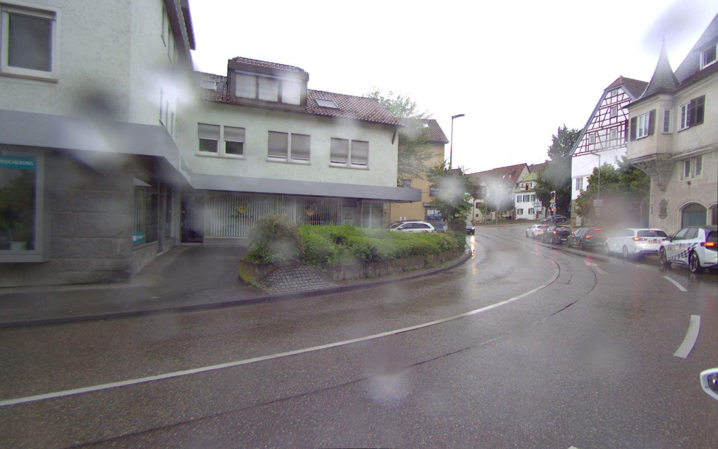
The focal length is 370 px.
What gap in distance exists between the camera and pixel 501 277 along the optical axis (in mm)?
10893

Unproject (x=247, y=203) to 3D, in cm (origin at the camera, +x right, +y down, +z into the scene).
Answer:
(-571, -113, 1844)

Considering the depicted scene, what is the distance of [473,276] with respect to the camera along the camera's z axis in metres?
11.5

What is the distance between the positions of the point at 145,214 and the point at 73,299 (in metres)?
11.6

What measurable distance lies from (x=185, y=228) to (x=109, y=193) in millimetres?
12986

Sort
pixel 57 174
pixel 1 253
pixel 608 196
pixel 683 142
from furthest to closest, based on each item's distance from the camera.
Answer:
pixel 608 196 > pixel 683 142 > pixel 57 174 > pixel 1 253

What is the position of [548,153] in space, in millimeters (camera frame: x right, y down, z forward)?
(38734, -14691, 76509)

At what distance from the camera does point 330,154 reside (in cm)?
1976

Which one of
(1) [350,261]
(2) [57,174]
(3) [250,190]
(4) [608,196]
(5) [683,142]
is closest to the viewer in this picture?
(2) [57,174]

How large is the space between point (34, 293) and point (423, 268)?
10.6m

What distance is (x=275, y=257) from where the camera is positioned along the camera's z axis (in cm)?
950

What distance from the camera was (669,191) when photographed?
74.6ft

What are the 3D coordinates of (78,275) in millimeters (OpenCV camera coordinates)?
(-6438, 1056, 8366)

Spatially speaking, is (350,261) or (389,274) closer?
(350,261)

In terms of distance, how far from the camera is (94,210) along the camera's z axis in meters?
8.46

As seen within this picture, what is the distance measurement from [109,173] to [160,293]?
3119 mm

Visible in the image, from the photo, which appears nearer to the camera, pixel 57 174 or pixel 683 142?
pixel 57 174

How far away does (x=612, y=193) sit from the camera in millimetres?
34575

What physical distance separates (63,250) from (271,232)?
4566mm

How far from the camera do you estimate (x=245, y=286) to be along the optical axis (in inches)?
356

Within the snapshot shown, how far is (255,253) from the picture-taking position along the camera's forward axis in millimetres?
9635

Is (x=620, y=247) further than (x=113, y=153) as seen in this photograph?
Yes

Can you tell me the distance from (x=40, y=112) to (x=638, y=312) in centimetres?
1224
